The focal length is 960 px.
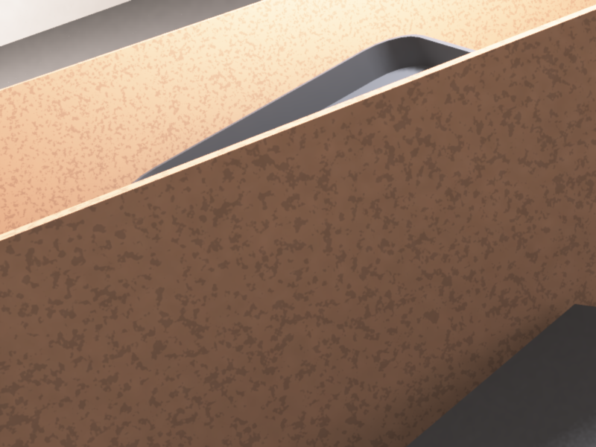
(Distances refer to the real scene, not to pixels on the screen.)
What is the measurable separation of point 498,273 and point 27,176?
0.404 m

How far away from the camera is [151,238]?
0.247 meters

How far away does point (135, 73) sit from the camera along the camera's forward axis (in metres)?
0.632

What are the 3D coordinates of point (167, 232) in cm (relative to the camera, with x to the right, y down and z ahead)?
(-3.4, 0.2, 24.8)

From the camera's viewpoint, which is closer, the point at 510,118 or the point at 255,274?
the point at 255,274

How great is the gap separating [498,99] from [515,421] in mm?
93

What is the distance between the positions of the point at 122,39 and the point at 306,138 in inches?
81.62

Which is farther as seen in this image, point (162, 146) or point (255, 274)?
point (162, 146)

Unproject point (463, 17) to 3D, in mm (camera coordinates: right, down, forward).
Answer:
(124, -155, 721)

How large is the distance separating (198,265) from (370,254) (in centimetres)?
5.1

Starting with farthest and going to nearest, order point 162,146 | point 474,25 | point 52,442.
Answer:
point 474,25 → point 162,146 → point 52,442

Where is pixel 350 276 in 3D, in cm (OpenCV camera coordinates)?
(1.5, 1.5, 27.1)

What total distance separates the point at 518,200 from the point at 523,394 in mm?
62

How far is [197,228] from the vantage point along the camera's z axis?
251 millimetres

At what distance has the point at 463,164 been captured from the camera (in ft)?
0.917

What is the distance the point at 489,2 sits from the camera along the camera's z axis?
28.62 inches

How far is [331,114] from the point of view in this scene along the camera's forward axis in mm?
260

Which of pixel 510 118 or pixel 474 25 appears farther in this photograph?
pixel 474 25

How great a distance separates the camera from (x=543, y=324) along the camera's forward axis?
0.990ft

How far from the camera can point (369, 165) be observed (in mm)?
267

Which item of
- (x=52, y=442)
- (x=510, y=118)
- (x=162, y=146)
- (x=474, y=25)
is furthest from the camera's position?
(x=474, y=25)

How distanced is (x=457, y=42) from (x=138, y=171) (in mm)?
261

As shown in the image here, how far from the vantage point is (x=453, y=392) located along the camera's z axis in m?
0.293
